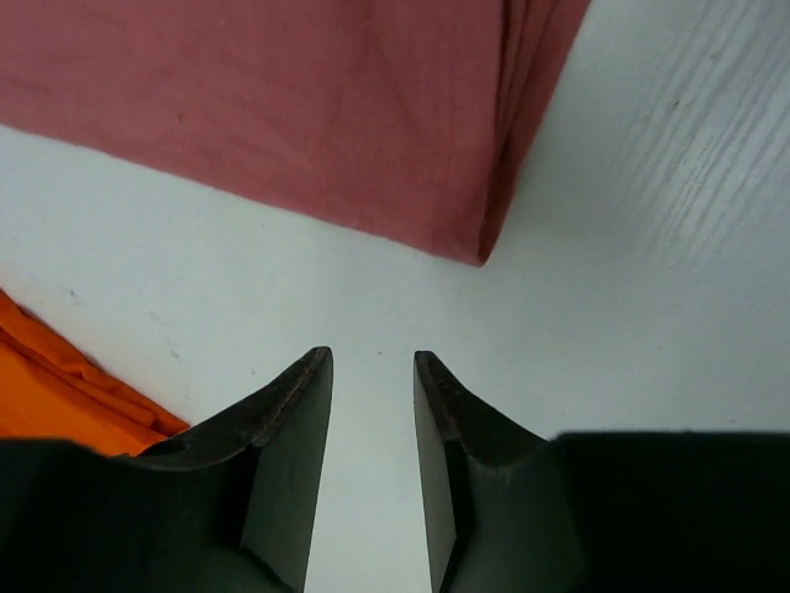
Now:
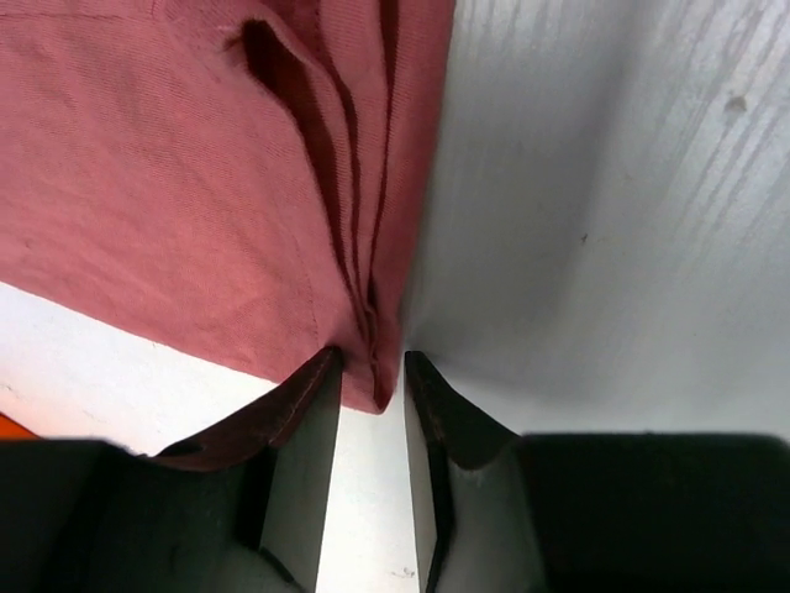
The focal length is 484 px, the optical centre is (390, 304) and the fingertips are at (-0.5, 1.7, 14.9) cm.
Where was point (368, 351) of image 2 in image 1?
[484, 210]
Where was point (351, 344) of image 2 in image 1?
[471, 200]
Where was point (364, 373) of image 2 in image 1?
[471, 233]
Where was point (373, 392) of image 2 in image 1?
[477, 248]
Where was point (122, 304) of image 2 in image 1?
[259, 175]
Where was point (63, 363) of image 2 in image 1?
[149, 258]
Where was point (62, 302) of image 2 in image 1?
[195, 177]
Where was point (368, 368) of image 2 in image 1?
[477, 227]
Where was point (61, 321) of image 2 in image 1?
[175, 205]
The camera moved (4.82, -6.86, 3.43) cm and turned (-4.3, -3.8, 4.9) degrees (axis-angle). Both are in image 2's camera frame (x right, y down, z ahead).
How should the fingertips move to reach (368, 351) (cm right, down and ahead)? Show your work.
Same point in image 1: (484, 210)
Lens distortion: small
Corrected for the turn = (484, 210) rotated by (4.3, 3.8, -4.9) degrees = (510, 161)
Parallax in y = 161 - 351 = -190 px
Pixels from centre = 161 - 304 = -143 px
Depth = (focal length * move down - pixels from centre * move ahead) / parallax = (484 * (-6.86) - (-143) * 3.43) / (-190) = (-3320.24 - (-490.49)) / (-190) = -2829.75 / (-190) = 14.9 cm
Right of the camera = (x - centre x) * depth / focal length = (368 - 390) * 14.9 / 484 = -0.7 cm
Down from the camera = (y - centre y) * depth / focal length = (351 - 304) * 14.9 / 484 = 1.4 cm
Offset = (right, down, depth) - fingertips = (-0.7, 1.4, 14.9) - (-0.5, 1.7, 14.9) = (-0.2, -0.3, 0.0) cm
Would the fingertips close on that exact spot? yes
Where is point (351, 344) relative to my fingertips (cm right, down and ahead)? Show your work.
Same point in image 1: (471, 200)
Lens distortion: small
Corrected for the turn = (471, 200) rotated by (4.3, 3.8, -4.9) degrees = (495, 151)
Parallax in y = 151 - 344 = -193 px
Pixels from centre = 151 - 304 = -153 px
Depth = (focal length * move down - pixels from centre * move ahead) / parallax = (484 * (-6.86) - (-153) * 3.43) / (-193) = (-3320.24 - (-524.79)) / (-193) = -2795.45 / (-193) = 14.5 cm
Right of the camera = (x - centre x) * depth / focal length = (351 - 390) * 14.5 / 484 = -1.2 cm
Down from the camera = (y - centre y) * depth / focal length = (344 - 304) * 14.5 / 484 = 1.2 cm
Offset = (right, down, depth) - fingertips = (-1.2, 1.2, 14.5) - (-0.5, 1.7, 14.9) = (-0.7, -0.5, -0.4) cm
Would the fingertips close on that exact spot? yes
